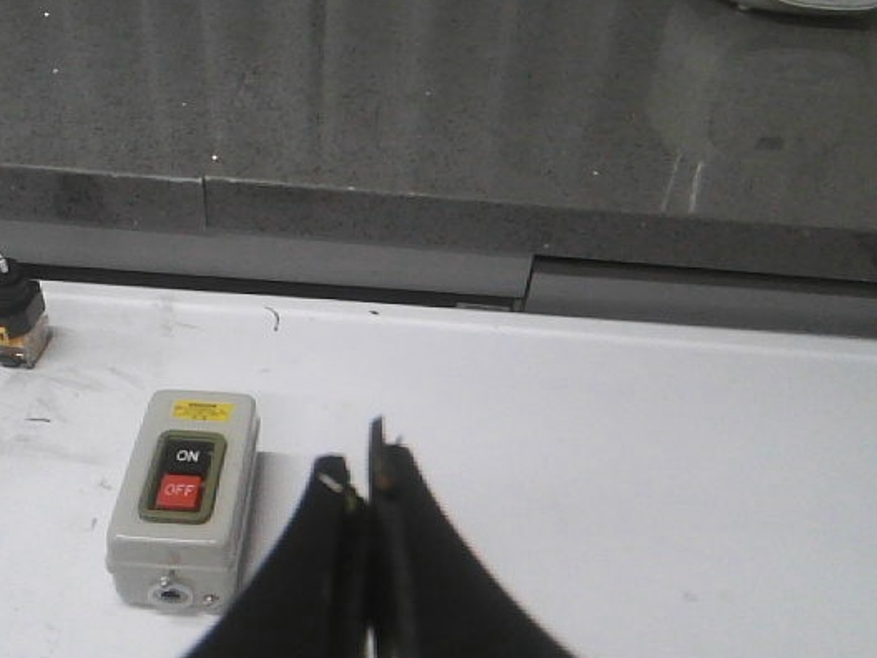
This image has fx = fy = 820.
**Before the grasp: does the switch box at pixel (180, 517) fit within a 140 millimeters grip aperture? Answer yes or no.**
yes

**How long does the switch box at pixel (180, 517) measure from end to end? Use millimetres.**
105 millimeters

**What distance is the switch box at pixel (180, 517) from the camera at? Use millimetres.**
362 millimeters

